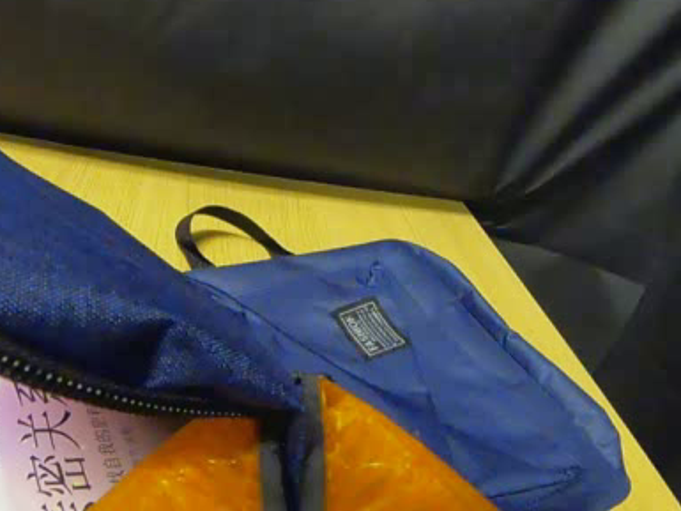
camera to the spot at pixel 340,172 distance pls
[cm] 55.8
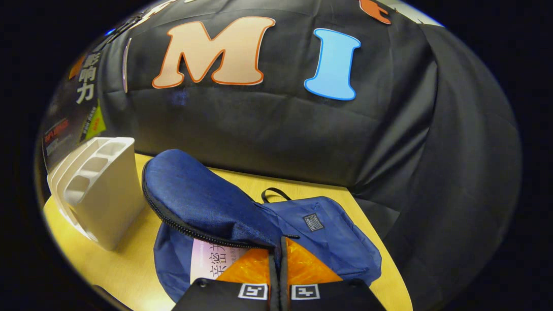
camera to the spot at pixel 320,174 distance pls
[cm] 54.0
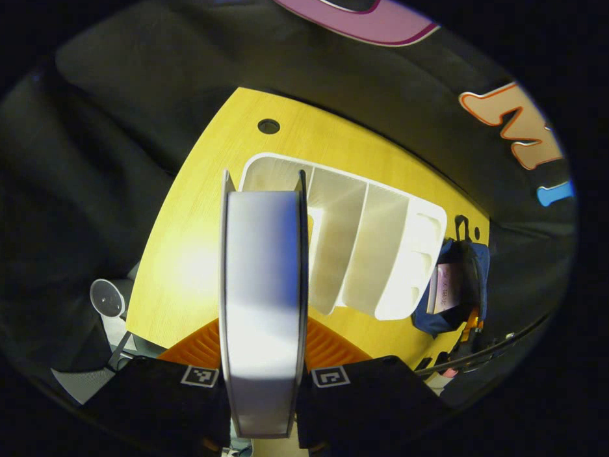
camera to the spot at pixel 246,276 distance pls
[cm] 8.7
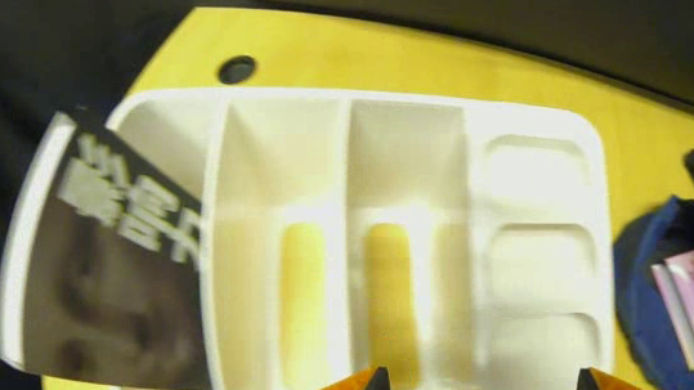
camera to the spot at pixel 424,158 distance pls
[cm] 35.0
